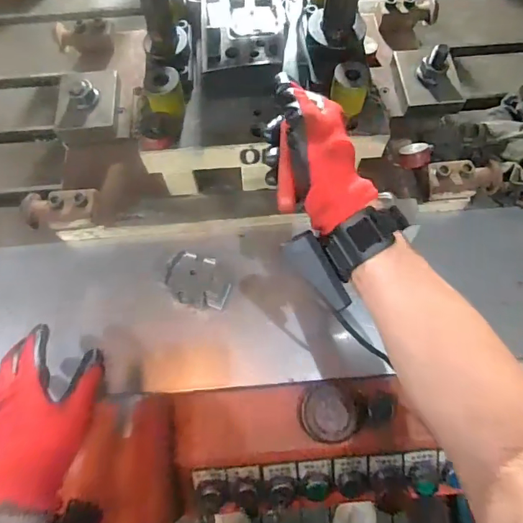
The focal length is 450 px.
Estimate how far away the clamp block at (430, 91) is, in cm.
63.3
